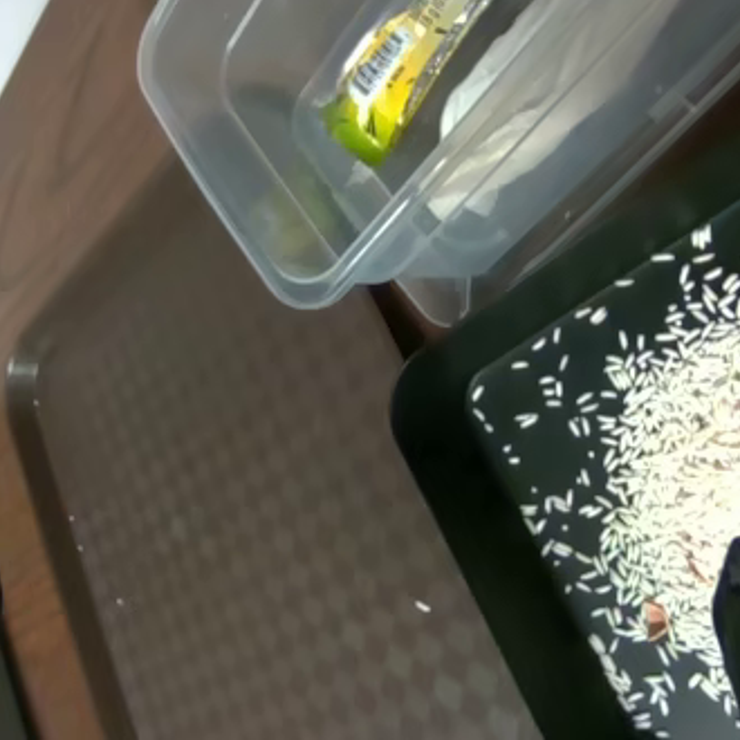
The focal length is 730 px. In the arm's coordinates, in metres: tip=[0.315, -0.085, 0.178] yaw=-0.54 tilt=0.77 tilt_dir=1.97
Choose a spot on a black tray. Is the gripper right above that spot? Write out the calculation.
Black tray: pixel (496, 550)
Where the gripper would land: (689, 441)
Gap right in the image ≈ -0.063 m
Gap up in the image ≈ -0.045 m
Image right, in the arm's axes = (cos(yaw), sin(yaw)) = (cos(-0.54), sin(-0.54)) = (0.858, -0.514)
Image up, in the arm's axes = (-sin(yaw), cos(yaw)) = (0.514, 0.858)
Move = gap right × image right + gap up × image up = -0.063 × (0.858, -0.514) + (-0.045) × (0.514, 0.858) = (-0.077, -0.006) m
Target = tip + move = (0.315, -0.085) + (-0.077, -0.006) = (0.238, -0.091) m
Length of the move = √((-0.077)² + (-0.006)²) = 0.077 m
Lined up (within 0.02 m)? 0.077 ≥ 0.02, so no
